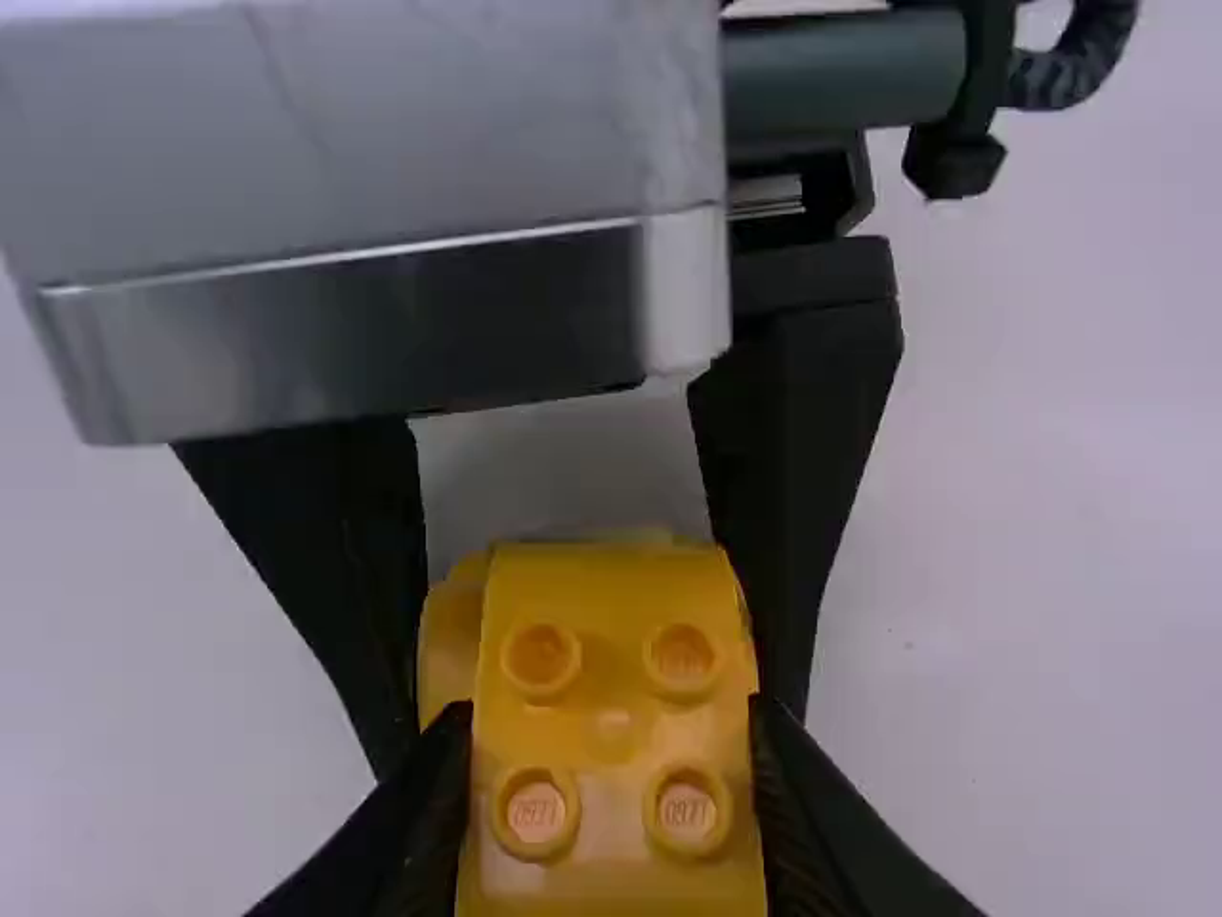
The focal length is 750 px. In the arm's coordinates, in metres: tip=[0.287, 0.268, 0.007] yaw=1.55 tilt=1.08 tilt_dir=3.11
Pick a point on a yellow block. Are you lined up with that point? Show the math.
Yellow block: at (608, 677)
Where the gripper would land, going straight down: (618, 741)
Error right in the image ≈ -0.001 m
Error up in the image ≈ 0.005 m
Image right, in the arm's axes = (cos(yaw), sin(yaw)) = (cos(1.55), sin(1.55)) = (0.021, 1.000)
Image up, in the arm's axes = (-sin(yaw), cos(yaw)) = (-1.000, 0.021)
Move = error right × image right + error up × image up = -0.001 × (0.021, 1.000) + 0.005 × (-1.000, 0.021) = (-0.005, -0.001) m
New position = tip + move = (0.287, 0.268) + (-0.005, -0.001) = (0.282, 0.267) m
Distance to move = √((-0.005)² + (-0.001)²) = 0.005 m
Lined up (within 0.02 m)? 0.005 < 0.02, so yes
